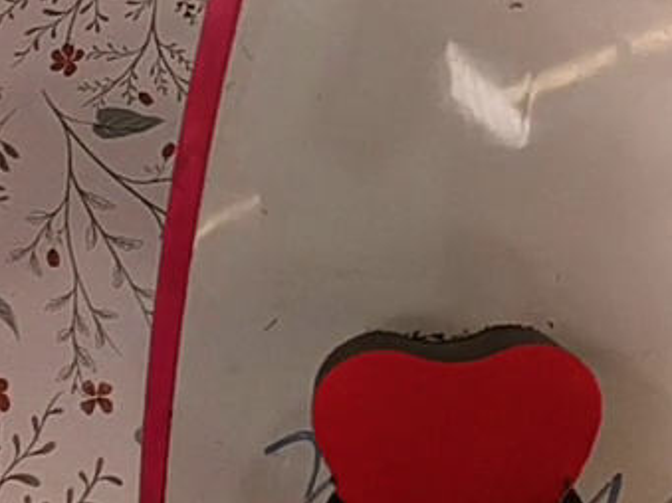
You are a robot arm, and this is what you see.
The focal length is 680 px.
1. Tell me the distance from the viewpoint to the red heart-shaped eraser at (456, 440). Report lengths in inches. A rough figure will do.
3 inches.
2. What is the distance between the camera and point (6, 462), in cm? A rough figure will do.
24 centimetres.
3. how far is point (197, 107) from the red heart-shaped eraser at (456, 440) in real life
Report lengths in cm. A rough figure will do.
7 centimetres.
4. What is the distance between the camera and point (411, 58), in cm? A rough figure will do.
11 centimetres.
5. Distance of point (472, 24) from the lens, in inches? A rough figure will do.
4 inches.
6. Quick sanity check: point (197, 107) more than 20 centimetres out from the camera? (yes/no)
No.
